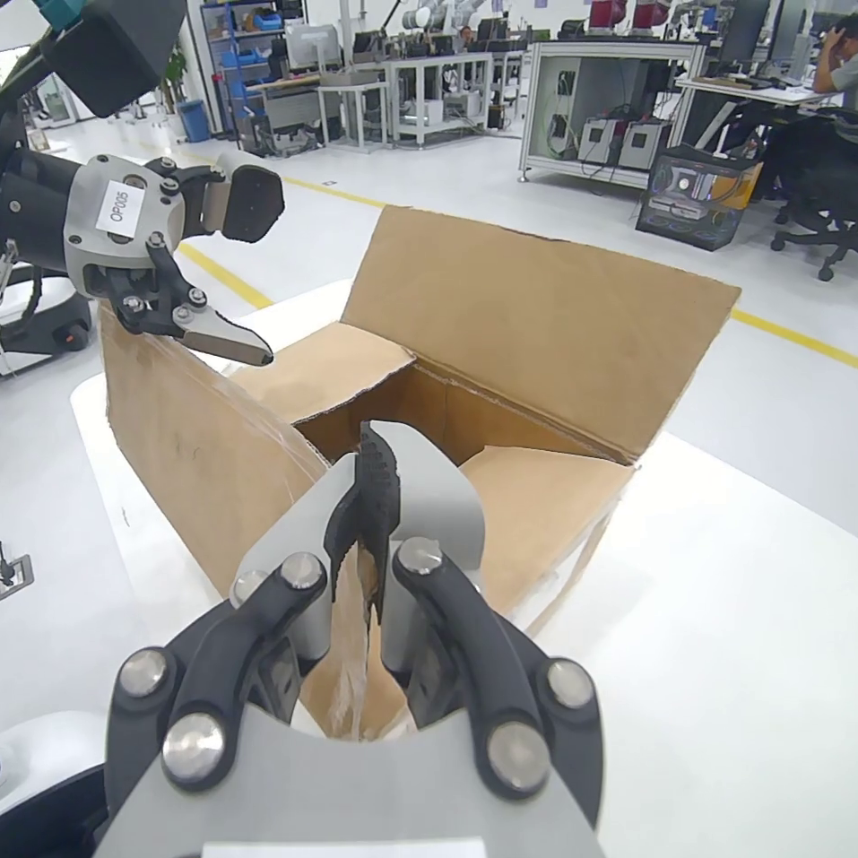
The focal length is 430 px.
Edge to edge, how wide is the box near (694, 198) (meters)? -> 0.50
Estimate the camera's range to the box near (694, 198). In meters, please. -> 2.16
